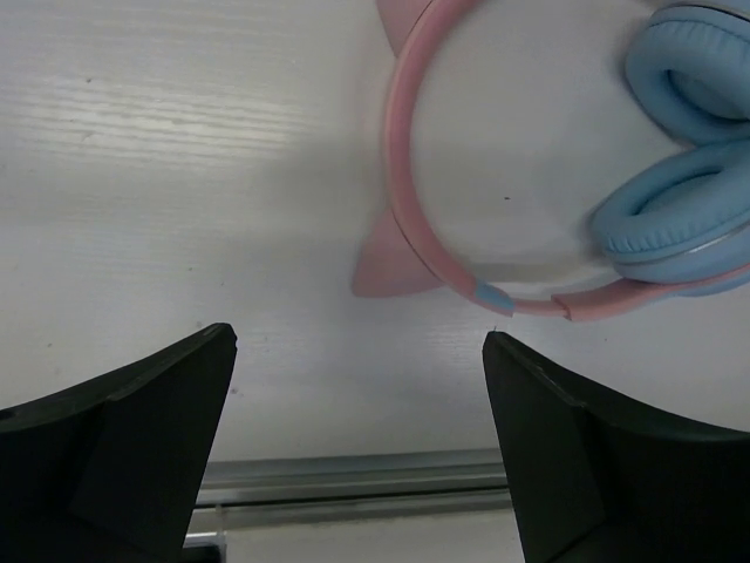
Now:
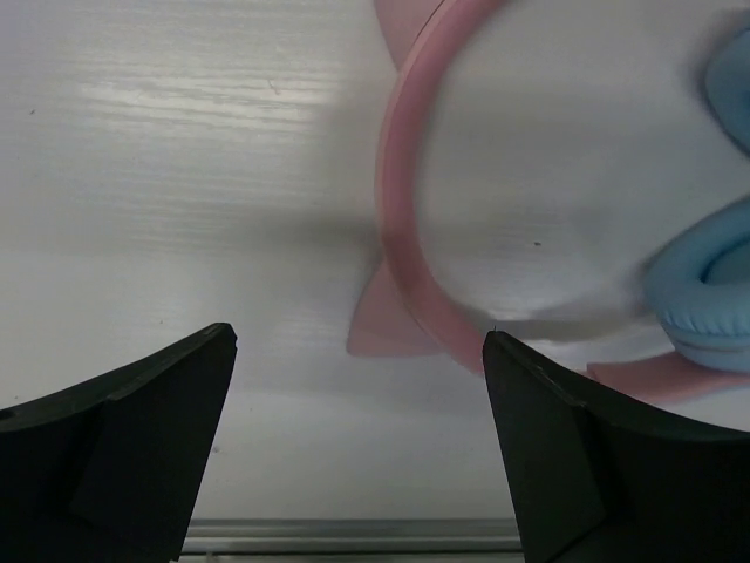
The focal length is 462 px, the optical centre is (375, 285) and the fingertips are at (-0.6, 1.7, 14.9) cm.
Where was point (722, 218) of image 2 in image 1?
[646, 174]
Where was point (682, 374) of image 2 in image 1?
[626, 290]
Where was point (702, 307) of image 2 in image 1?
[636, 231]
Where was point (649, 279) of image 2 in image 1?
[595, 224]
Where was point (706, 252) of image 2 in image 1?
[637, 197]
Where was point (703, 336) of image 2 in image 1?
[637, 253]
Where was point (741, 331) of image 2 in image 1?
[663, 244]
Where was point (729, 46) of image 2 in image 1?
[640, 40]
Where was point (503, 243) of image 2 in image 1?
[480, 197]
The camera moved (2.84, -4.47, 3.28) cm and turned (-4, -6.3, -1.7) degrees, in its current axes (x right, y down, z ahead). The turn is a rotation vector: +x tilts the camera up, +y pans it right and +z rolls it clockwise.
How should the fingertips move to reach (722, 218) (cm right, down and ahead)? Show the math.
In image 1: (646, 174)
Lens distortion: small
With the camera's turn undone = (646, 174) rotated by (4, 6.3, 1.7) degrees = (730, 139)
Parallax in y = 139 − 218 = -79 px
Pixels from centre = 139 − 285 = -146 px
Depth = (focal length × move down − pixels from centre × move ahead) / parallax = (462 × (-4.47) − (-146) × 3.28) / (-79) = (-2065.14 − (-478.88)) / (-79) = -1586.26 / (-79) = 20.1 cm
Right of the camera ≈ 15.3 cm
Down from the camera ≈ -3.0 cm
Offset = (right, down, depth) − fingertips = (15.3, -3.0, 20.1) − (-0.6, 1.7, 14.9) = (15.9, -4.7, 5.2) cm
Between the fingers? no
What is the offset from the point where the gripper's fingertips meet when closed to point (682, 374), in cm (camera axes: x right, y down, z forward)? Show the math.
In image 1: (626, 290)
Lens distortion: small
With the camera's turn undone = (626, 290) rotated by (4, 6.3, 1.7) degrees = (697, 266)
Parallax in y = 266 − 374 = -108 px
Pixels from centre = 266 − 285 = -19 px
Depth = (focal length × move down − pixels from centre × move ahead) / parallax = (462 × (-4.47) − (-19) × 3.28) / (-108) = (-2065.14 − (-62.32)) / (-108) = -2002.82 / (-108) = 18.5 cm
Right of the camera ≈ 12.5 cm
Down from the camera ≈ 3.6 cm
Offset = (right, down, depth) − fingertips = (12.5, 3.6, 18.5) − (-0.6, 1.7, 14.9) = (13.1, 1.9, 3.6) cm
Between the fingers? no
